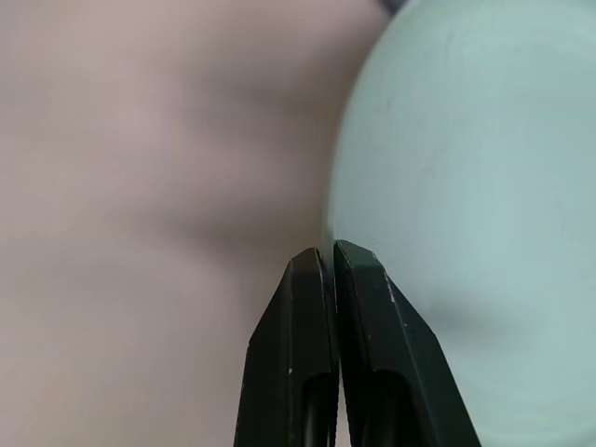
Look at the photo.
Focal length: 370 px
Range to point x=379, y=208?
~4.4 inches
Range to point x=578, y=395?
~5.3 inches
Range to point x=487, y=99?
~5.1 inches
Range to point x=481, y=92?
~5.1 inches
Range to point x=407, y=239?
~4.5 inches
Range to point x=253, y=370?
~2.4 inches
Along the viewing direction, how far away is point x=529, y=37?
~5.4 inches
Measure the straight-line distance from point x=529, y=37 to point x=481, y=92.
~1.3 inches
